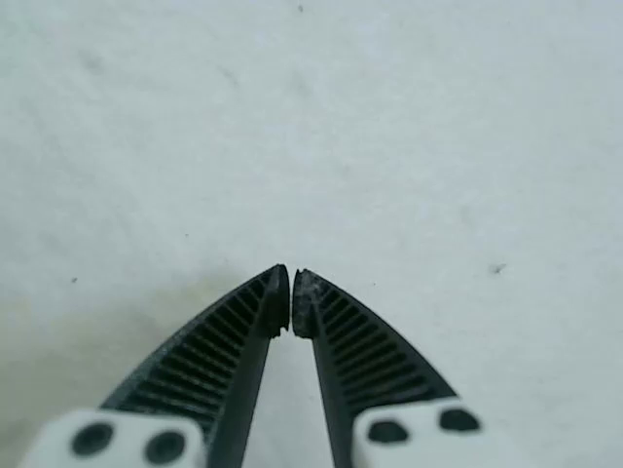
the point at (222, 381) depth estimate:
93mm
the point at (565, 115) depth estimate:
192mm
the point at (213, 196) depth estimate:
151mm
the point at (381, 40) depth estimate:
170mm
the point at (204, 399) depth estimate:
88mm
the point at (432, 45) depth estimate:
175mm
